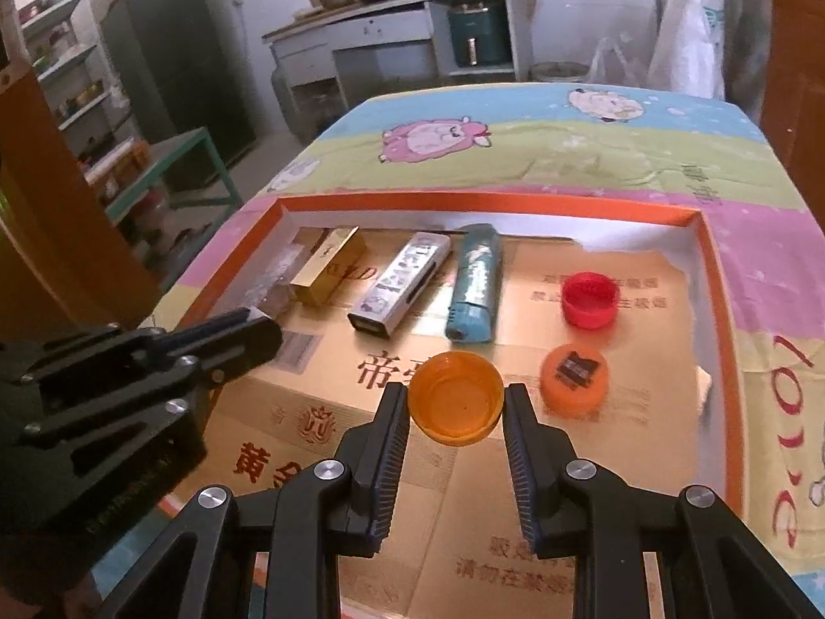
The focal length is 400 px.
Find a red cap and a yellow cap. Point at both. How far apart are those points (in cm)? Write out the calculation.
Red cap: pixel (589, 299), depth ≈ 19.4 cm
Yellow cap: pixel (456, 399), depth ≈ 12.2 cm
Offset in the image plane ≈ 7.3 cm
Depth offset = 19.4 - 12.2 = 7.2 cm
Distance = √(offset in the image plane² + depth offset²) = √(7.3² + 7.2²) = 10.3 cm
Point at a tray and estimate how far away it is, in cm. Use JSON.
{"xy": [709, 264], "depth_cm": 17.5}
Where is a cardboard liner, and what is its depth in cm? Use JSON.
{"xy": [621, 438], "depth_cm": 14.8}
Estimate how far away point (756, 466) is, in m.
0.126
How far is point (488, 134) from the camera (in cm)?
37.1
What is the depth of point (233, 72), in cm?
213.1
